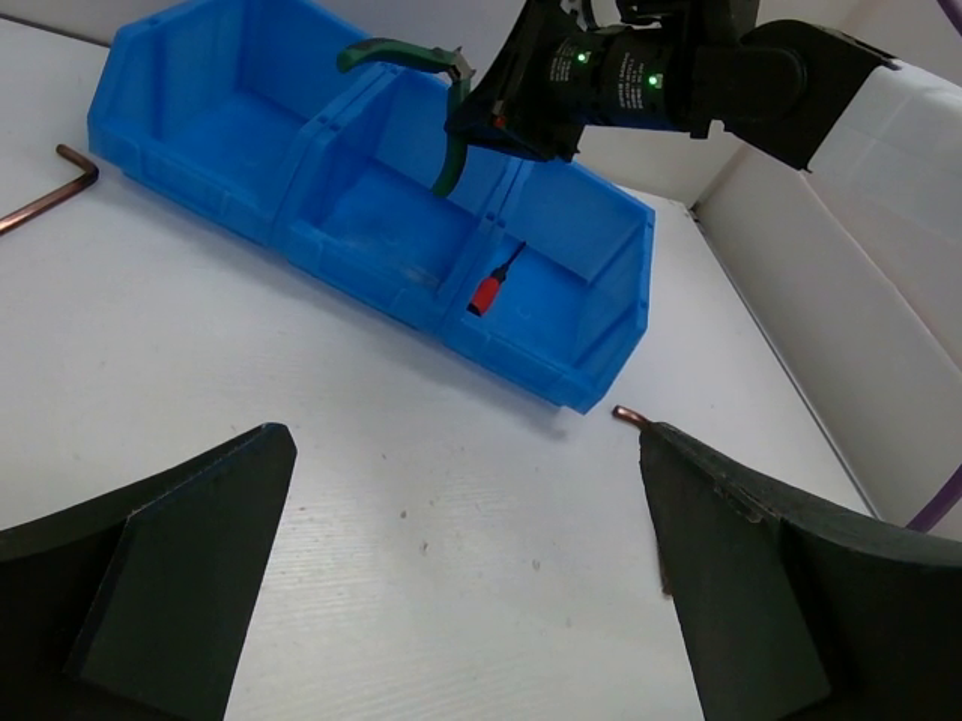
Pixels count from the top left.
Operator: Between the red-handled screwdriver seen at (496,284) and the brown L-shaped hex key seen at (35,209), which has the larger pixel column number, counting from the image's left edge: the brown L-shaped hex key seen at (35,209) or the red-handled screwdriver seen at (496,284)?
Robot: the red-handled screwdriver
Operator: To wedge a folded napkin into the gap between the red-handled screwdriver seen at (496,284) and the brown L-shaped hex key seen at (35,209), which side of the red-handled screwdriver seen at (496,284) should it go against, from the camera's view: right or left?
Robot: left
